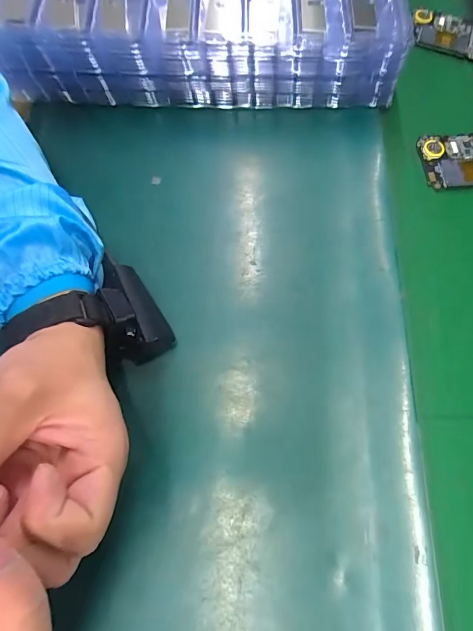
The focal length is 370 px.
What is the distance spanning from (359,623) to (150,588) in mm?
137

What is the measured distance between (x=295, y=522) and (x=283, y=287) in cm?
17.7

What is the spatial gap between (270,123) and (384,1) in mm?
149

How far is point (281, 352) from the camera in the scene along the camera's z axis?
0.30 meters

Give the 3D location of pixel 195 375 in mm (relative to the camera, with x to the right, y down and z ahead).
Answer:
(-31, 46, 296)

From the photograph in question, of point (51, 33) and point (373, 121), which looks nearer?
point (51, 33)

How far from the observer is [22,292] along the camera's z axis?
25.9 centimetres

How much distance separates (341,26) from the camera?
1.029 feet

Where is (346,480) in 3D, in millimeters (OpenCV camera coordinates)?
(81, 120, 269)

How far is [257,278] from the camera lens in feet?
1.05

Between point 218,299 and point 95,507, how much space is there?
174 millimetres

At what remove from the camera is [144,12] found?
0.33 metres

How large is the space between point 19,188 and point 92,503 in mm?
223

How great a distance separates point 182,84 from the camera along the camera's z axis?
35.4 centimetres

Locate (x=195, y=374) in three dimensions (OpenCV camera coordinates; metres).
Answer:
(-0.031, 0.046, 0.296)

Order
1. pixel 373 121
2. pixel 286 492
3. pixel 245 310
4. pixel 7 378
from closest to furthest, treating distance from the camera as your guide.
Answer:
pixel 7 378 < pixel 286 492 < pixel 245 310 < pixel 373 121

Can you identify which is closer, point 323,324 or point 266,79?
point 323,324

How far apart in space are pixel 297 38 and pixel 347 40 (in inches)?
1.76

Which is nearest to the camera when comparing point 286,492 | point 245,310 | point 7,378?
point 7,378

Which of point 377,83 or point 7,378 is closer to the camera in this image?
point 7,378

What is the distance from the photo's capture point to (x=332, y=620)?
0.795 feet

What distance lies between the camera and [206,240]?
332 mm

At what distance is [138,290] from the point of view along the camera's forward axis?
296mm
